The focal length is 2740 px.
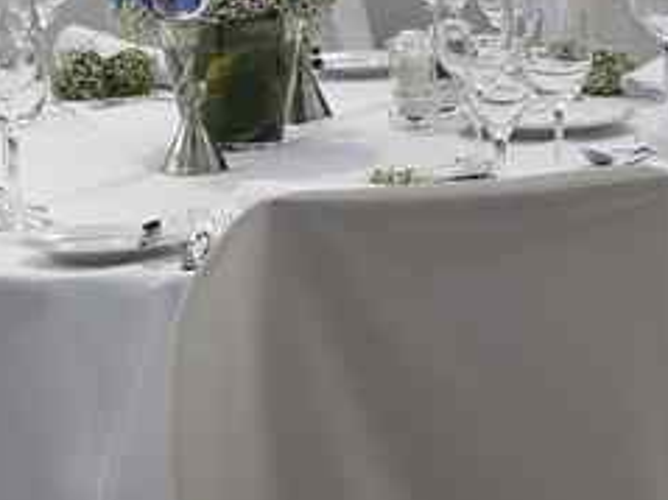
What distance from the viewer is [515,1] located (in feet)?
10.5

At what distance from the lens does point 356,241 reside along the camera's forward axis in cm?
235

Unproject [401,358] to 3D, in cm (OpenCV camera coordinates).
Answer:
(6, 10, 241)

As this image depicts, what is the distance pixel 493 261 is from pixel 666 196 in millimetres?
160

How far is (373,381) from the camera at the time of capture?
7.94ft

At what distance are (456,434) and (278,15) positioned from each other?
1025 millimetres

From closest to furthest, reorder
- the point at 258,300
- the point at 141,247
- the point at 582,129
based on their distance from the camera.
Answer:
the point at 258,300, the point at 141,247, the point at 582,129

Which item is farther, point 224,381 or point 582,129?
point 582,129

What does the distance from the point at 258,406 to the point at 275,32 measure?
1.02m

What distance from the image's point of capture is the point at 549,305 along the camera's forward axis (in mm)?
2413

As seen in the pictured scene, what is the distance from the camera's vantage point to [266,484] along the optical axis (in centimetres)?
245

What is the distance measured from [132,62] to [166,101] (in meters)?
0.09

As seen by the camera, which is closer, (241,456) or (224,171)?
(241,456)

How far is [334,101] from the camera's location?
3706mm

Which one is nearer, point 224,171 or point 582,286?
point 582,286

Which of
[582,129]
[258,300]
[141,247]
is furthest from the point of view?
[582,129]

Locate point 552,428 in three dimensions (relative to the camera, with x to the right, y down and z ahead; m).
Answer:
(0.20, 0.16, 2.46)

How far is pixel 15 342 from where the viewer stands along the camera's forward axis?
275cm

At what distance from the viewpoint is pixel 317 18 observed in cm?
341

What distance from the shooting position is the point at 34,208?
3.07m

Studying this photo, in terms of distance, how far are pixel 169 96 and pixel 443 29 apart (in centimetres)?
68

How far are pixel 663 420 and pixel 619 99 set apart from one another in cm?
119

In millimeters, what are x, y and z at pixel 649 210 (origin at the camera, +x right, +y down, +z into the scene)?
(274, -34, 2373)
